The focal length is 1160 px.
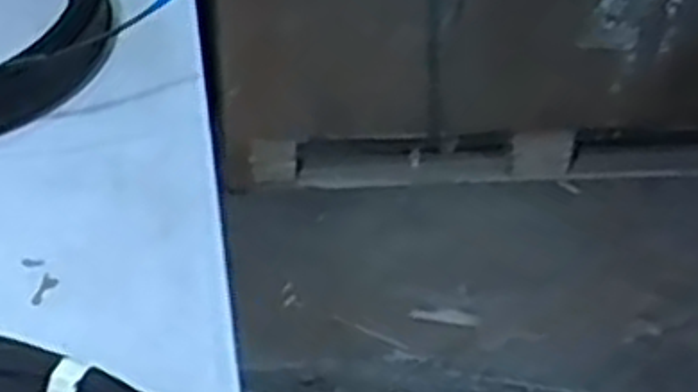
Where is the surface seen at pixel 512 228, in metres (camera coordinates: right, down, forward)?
(0.240, 0.048, 1.737)

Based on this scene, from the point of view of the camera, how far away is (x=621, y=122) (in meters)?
1.804

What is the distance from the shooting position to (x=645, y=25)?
5.459ft

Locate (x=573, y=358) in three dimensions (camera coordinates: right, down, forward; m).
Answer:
(0.296, 0.216, 1.555)

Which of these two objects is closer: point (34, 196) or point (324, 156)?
point (34, 196)

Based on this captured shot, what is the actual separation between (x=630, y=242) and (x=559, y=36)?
12.69 inches

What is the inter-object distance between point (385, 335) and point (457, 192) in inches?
12.44

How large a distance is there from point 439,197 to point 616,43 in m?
0.336

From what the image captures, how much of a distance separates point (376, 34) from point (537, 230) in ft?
1.254

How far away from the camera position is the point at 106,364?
0.581 metres

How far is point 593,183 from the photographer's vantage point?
1828 millimetres

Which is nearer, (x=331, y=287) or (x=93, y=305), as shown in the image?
(x=93, y=305)

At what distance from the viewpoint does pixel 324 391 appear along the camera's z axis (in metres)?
1.478

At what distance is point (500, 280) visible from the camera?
1.648 m

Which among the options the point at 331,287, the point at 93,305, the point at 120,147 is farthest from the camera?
the point at 331,287

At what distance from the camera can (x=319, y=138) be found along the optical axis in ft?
5.659

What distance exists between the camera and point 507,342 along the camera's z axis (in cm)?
155.3

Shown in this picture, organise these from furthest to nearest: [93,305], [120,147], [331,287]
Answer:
[331,287], [120,147], [93,305]

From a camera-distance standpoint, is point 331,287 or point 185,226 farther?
point 331,287

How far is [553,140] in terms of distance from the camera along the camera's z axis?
71.29 inches

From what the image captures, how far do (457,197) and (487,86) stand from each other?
0.178 m

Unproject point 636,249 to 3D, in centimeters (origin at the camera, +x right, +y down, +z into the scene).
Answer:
(41.5, 7.9, 172.3)

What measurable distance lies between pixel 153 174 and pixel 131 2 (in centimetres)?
21.1
